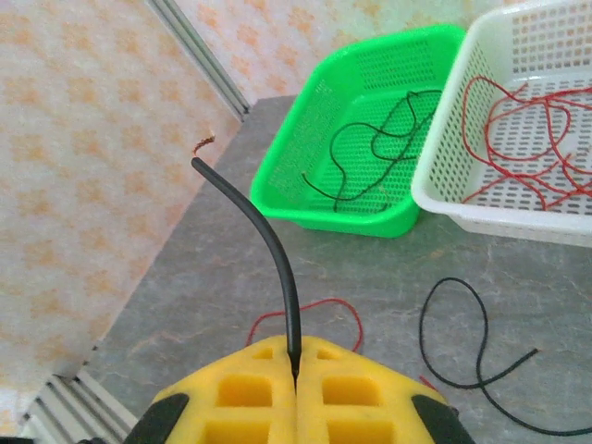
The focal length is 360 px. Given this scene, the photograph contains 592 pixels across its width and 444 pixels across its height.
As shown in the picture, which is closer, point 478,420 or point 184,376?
point 478,420

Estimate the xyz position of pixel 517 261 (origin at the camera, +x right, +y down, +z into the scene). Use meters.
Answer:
(0.247, 0.048, 0.406)

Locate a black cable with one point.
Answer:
(277, 247)

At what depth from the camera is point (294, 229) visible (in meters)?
0.599

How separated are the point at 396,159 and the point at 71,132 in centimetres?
58.9

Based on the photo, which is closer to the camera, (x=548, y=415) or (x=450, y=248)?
(x=548, y=415)

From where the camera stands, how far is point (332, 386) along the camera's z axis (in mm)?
70

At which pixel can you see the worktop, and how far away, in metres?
(213, 287), 0.615 metres

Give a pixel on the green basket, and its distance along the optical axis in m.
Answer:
(370, 226), 0.419 m

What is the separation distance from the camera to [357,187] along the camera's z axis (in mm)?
577

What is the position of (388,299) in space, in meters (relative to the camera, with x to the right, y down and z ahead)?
(0.112, 0.101, 0.455)

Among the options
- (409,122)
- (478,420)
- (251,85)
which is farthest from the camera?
(251,85)

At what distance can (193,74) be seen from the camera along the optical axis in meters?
0.852

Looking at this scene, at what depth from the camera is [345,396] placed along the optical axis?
72 mm

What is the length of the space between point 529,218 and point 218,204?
0.561m

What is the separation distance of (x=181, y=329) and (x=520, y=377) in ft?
1.573

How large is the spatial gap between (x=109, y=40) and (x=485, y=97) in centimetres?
68.6

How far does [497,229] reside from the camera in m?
0.409

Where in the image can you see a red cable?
(335, 300)

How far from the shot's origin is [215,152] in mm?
924

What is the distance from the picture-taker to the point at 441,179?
42.8 centimetres
